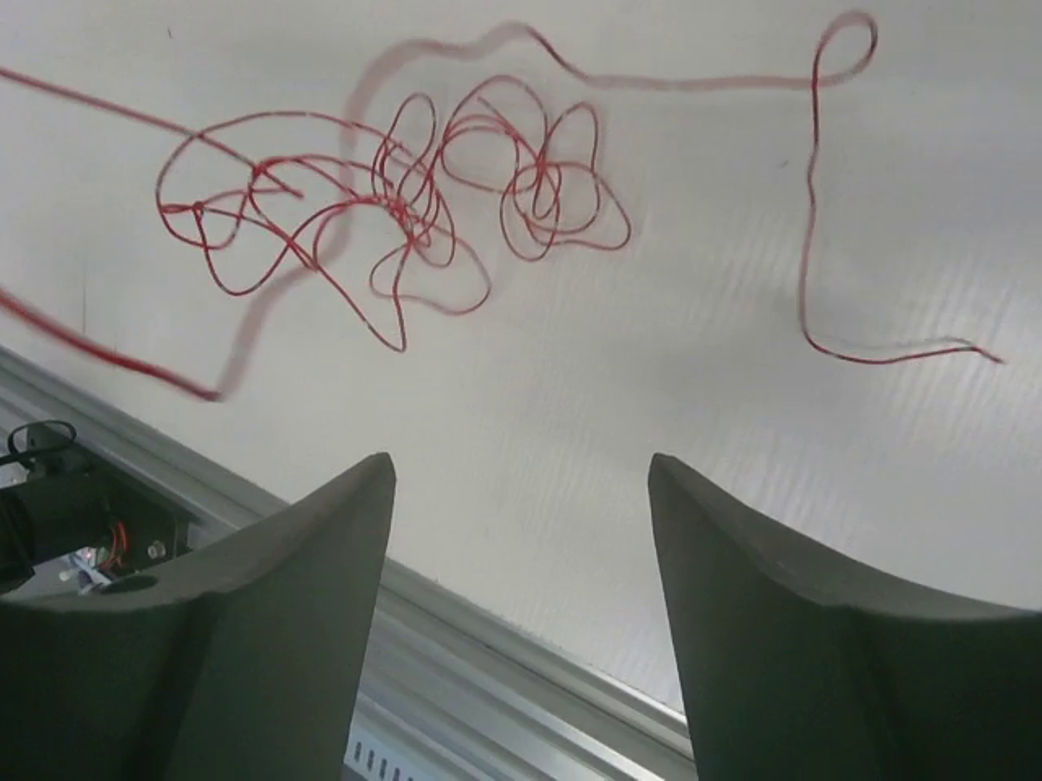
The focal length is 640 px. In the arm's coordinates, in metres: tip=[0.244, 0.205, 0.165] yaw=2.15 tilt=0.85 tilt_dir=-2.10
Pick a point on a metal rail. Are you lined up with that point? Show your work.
Metal rail: at (489, 650)
Where the gripper would land if lowered vertically: (678, 393)
Offset right in the picture ≈ -0.105 m
Offset up in the picture ≈ -0.155 m
Picture right, in the arm's axes = (cos(yaw), sin(yaw)) = (cos(2.15), sin(2.15)) = (-0.547, 0.837)
Picture up, in the arm's axes = (-sin(yaw), cos(yaw)) = (-0.837, -0.547)
Move = offset right · picture right + offset up · picture up = -0.105 · (-0.547, 0.837) + (-0.155) · (-0.837, -0.547) = (0.187, -0.003) m
Goal = tip + move = (0.244, 0.205) + (0.187, -0.003) = (0.431, 0.202) m
Length of the move = √(0.187² + (-0.003)²) = 0.187 m
Lined up (within 0.02 m)? 0.187 ≥ 0.02, so no
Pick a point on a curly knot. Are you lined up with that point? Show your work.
Curly knot: at (407, 196)
Where the gripper would land if lowered vertically: (678, 393)
Offset right in the picture ≈ -0.144 m
Offset up in the picture ≈ 0.096 m
Picture right, in the arm's axes = (cos(yaw), sin(yaw)) = (cos(2.15), sin(2.15)) = (-0.547, 0.837)
Picture up, in the arm's axes = (-sin(yaw), cos(yaw)) = (-0.837, -0.547)
Move = offset right · picture right + offset up · picture up = -0.144 · (-0.547, 0.837) + 0.096 · (-0.837, -0.547) = (-0.002, -0.173) m
Goal = tip + move = (0.244, 0.205) + (-0.002, -0.173) = (0.242, 0.032) m
Length of the move = √((-0.002)² + (-0.173)²) = 0.173 m
Lined up (within 0.02 m)? 0.173 ≥ 0.02, so no
